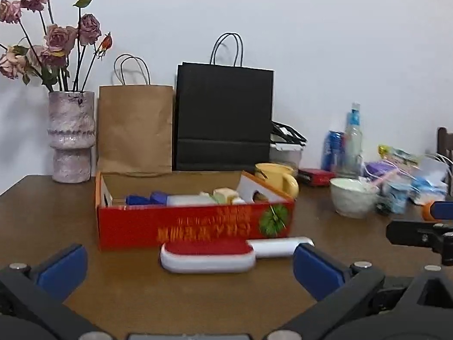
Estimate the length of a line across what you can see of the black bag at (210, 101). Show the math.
Real span ≈ 25.8 cm
Endpoints: (175, 100), (271, 103)
Span in the image = sqrt((271 - 175)^2 + (103 - 100)^2) = 96 px
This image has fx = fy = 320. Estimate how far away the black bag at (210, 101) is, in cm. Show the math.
Distance = focal length * real span / span in the image = 320 * 25.8 / 96 = 86.0 cm
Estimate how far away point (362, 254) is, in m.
0.477
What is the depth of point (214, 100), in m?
0.823
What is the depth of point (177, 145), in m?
0.833
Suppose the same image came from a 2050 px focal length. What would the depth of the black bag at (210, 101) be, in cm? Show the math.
Distance = focal length * real span / span in the image = 2050 * 25.8 / 96 = 550.9 cm
